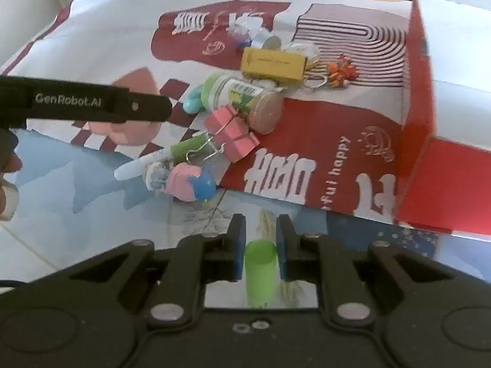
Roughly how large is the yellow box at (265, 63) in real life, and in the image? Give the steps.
True span ≈ 7.1 cm
Endpoints: (241, 60), (304, 69)
Span in pixels = √((304 − 241)² + (69 − 60)²) = 64 px
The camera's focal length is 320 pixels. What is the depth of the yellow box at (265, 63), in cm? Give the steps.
Distance = focal length × true span ÷ span in pixels = 320 × 7.1 ÷ 64 = 35.5 cm
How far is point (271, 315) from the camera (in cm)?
5.6
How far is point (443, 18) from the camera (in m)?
0.284
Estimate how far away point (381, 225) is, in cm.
24.5
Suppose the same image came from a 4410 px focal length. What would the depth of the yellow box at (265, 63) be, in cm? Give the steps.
Distance = focal length × true span ÷ span in pixels = 4410 × 7.1 ÷ 64 = 489.2 cm
